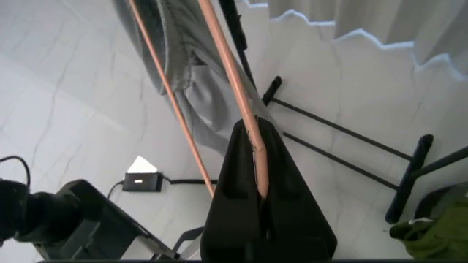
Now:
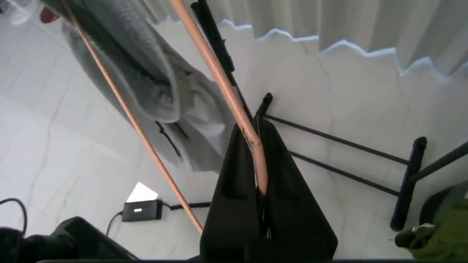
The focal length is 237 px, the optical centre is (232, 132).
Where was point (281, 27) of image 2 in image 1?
[298, 8]
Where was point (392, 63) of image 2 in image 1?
[408, 58]
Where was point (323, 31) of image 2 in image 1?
[341, 17]
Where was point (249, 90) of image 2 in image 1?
[260, 71]
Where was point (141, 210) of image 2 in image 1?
[141, 181]
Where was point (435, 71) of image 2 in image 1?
[452, 68]
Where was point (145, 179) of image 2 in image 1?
[147, 152]
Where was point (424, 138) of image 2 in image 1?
[431, 136]
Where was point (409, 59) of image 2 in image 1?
[426, 55]
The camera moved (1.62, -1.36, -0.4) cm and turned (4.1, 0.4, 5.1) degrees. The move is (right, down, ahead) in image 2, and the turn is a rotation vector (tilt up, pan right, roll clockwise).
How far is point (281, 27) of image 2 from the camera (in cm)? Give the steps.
Same point in image 1: (298, 8)
Lens distortion: small
Corrected for the turn = (298, 8) rotated by (-4.1, -0.4, -5.1) degrees = (284, 24)
Disparity in x = 284 - 281 = 3 px, too small to triangulate
Depth by eye ≈ 142.3 cm
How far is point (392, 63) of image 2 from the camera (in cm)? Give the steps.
Same point in image 1: (408, 58)
Lens distortion: small
Corrected for the turn = (408, 58) rotated by (-4.1, -0.4, -5.1) degrees = (395, 62)
Disparity in x = 395 - 392 = 3 px, too small to triangulate
Depth by eye ≈ 118.6 cm
